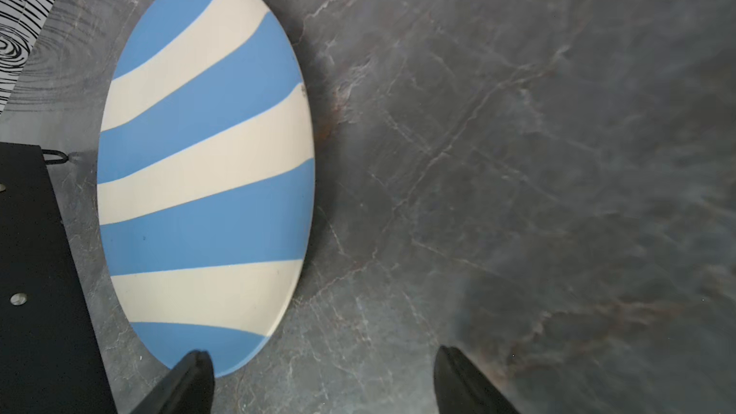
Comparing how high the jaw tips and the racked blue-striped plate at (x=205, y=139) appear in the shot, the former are lower.
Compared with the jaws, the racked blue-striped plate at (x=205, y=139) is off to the left.
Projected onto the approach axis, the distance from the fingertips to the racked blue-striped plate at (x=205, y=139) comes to 4.2in.
